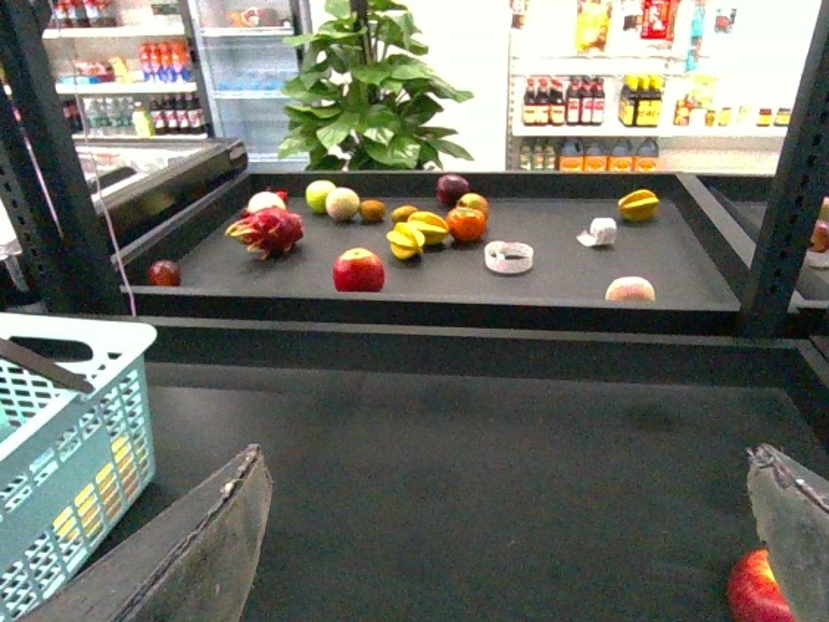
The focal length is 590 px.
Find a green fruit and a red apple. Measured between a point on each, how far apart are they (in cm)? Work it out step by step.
Green fruit: at (318, 189), depth ≈ 147.8 cm
Red apple: at (357, 268), depth ≈ 107.2 cm
Gap across the image ≈ 29.0 cm
Depth gap = 147.8 − 107.2 = 40.6 cm
Distance = √(gap across the image² + depth gap²) = √(29.0² + 40.6²) = 49.9 cm
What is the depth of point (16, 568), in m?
0.495
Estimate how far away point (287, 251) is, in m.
1.279
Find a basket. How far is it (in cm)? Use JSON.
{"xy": [62, 454], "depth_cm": 53.3}
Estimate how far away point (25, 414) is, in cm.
63.8
